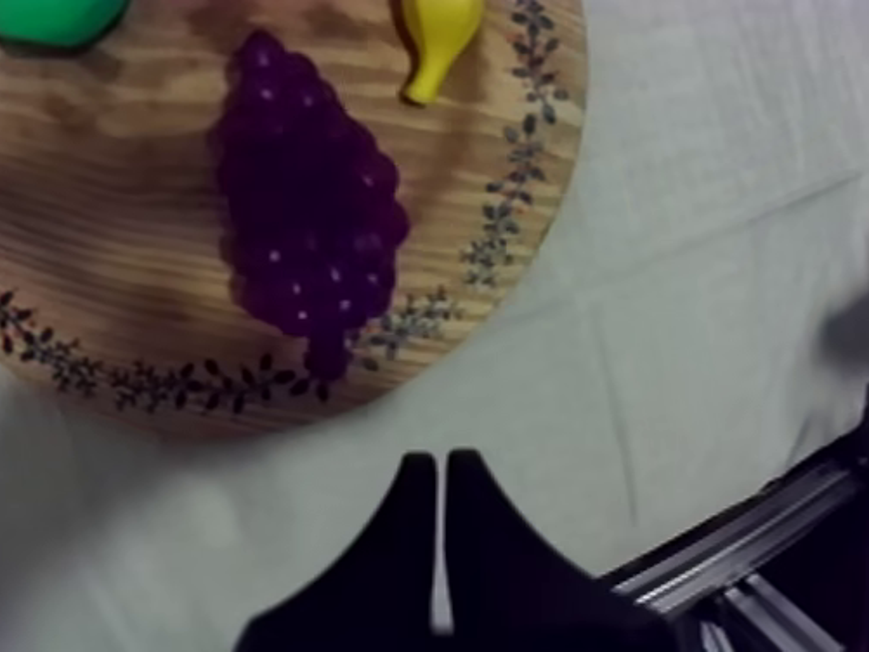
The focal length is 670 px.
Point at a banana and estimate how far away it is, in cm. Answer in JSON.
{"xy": [437, 42], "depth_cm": 25.9}
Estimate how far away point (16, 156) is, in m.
0.247
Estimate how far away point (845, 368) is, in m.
0.370
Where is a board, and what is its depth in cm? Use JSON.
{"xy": [70, 210], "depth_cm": 25.8}
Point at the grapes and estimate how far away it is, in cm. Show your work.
Pixel: (307, 217)
Edge pixels: (228, 215), (396, 190)
Size in pixels = √((396 − 228)² + (215 − 190)²) = 170 px
Physical size ≈ 6.3 cm
Distance = focal length × physical size ÷ size in pixels = 670 × 6.3 ÷ 170 = 24.8 cm
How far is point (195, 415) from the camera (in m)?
0.278
